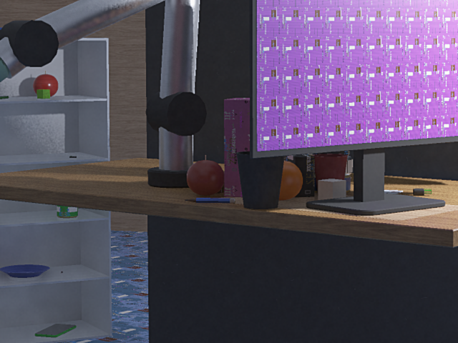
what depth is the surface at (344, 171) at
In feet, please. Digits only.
8.8
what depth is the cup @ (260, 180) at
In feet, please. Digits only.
8.2
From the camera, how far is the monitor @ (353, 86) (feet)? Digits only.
8.1
